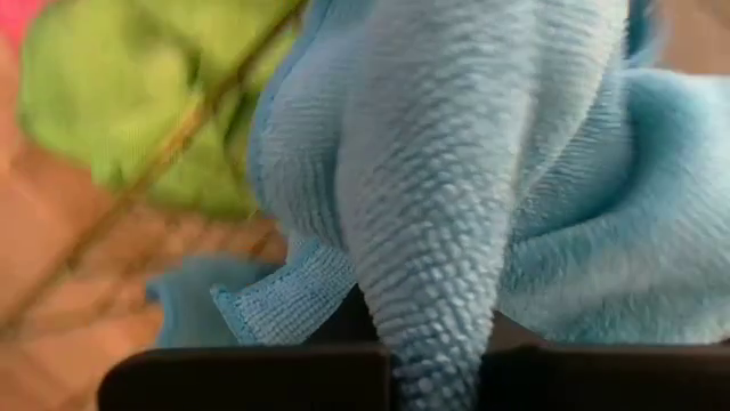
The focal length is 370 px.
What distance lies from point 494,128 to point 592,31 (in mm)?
27

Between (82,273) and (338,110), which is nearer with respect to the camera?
(338,110)

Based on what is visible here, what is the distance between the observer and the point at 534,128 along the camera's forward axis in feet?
0.23

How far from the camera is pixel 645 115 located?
0.336ft

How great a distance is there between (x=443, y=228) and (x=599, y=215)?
66 millimetres

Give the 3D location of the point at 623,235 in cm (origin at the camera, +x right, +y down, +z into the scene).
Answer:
(6.8, 0.8, 9.9)

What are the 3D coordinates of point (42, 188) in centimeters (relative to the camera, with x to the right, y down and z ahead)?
(-21.9, -1.1, 24.3)

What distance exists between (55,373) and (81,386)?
0.02m

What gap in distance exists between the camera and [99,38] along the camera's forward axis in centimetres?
23.6

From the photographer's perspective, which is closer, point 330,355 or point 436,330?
point 330,355

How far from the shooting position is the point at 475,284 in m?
0.06

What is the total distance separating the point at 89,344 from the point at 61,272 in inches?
2.03

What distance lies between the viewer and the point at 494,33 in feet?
0.22

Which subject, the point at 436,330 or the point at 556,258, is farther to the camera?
the point at 556,258

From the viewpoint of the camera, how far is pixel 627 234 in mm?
99

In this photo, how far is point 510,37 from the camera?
0.07 meters

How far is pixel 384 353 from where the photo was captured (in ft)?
0.12

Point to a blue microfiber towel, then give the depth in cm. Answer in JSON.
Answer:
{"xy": [456, 194], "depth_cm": 6.6}
